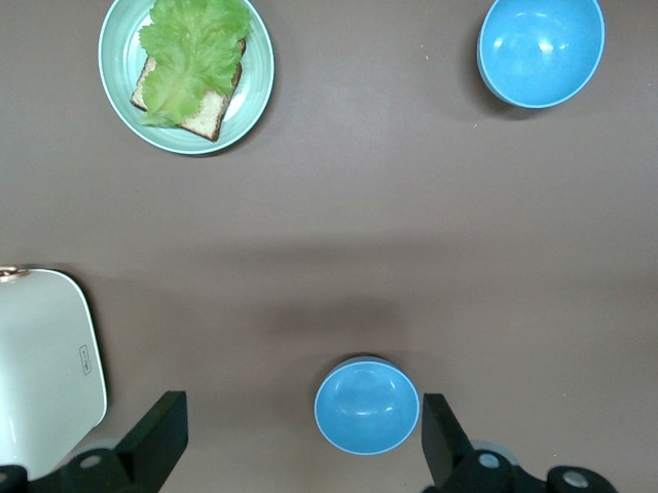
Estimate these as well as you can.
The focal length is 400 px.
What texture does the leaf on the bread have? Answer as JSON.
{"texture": "ruffled"}
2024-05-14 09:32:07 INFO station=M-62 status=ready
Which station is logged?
The logged station is M-62.
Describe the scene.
A grey-brown surface holds two blue bowls, one near the top right and one near the bottom centre. At the top left, a pale green plate carries a slice of bread topped with lettuce. A smooth white object with rounded corners is at the left edge, and two black gripper fingers reach in from the bottom.
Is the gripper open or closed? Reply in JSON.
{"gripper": "open"}
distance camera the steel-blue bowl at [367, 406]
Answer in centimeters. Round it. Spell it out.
Fifty-five centimetres
